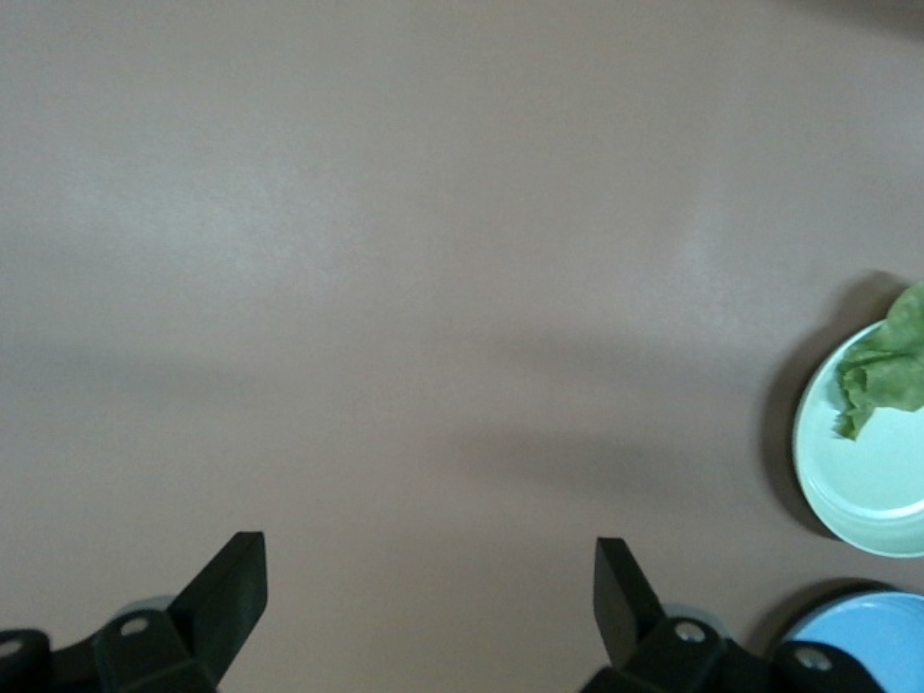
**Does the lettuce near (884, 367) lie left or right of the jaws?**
right

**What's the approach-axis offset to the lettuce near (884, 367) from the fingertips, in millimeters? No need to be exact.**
271 mm

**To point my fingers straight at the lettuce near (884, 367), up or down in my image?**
up

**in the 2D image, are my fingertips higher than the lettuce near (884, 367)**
no

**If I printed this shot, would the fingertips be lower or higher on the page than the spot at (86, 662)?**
higher

